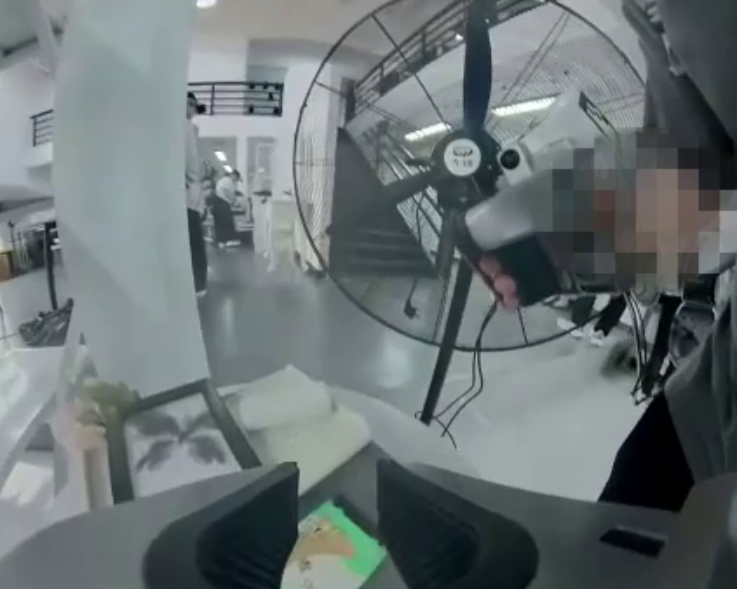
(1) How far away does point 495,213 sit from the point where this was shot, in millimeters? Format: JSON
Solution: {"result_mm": 133}
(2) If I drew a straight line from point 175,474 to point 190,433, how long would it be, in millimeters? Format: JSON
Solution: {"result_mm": 44}
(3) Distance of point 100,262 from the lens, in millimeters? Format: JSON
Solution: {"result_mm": 362}
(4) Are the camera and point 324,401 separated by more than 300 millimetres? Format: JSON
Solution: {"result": false}
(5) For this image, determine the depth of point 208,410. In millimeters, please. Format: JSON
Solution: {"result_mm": 210}
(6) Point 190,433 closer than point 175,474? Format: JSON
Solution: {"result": false}
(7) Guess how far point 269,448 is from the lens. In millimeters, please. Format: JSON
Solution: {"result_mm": 198}
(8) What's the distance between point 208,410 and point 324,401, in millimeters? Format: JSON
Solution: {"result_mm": 117}
